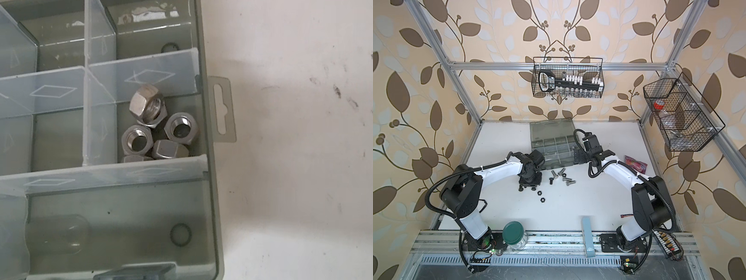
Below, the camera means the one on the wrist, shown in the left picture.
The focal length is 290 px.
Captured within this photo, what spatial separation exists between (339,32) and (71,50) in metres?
0.224

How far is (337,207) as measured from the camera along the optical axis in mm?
201

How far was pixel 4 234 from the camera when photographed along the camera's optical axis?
0.190m

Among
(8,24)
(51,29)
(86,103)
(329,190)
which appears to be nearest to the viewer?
(86,103)

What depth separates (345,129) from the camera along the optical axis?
0.218m

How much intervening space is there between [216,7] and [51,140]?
17.6cm

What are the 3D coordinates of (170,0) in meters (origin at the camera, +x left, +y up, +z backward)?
(0.013, 0.099, -0.233)

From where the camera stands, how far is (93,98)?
0.192 m

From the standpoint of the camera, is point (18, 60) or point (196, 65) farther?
point (18, 60)

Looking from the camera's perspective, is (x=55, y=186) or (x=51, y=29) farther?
(x=51, y=29)

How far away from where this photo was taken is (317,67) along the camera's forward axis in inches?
9.26

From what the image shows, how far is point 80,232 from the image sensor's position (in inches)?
8.32

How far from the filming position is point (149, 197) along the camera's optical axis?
214 mm

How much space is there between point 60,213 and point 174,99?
0.122 metres

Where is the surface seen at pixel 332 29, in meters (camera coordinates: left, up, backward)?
(-0.118, 0.082, -0.244)

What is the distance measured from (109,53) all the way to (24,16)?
0.236 feet

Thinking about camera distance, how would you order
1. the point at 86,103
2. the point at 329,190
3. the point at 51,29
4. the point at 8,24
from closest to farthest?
the point at 86,103, the point at 329,190, the point at 8,24, the point at 51,29

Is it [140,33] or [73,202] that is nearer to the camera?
[73,202]

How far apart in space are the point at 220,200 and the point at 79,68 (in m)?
0.129

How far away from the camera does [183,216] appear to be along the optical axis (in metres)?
0.208

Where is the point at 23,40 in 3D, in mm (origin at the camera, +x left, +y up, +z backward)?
(136, 75, -242)

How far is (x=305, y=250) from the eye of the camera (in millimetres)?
195

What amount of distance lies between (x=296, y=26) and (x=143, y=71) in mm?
135
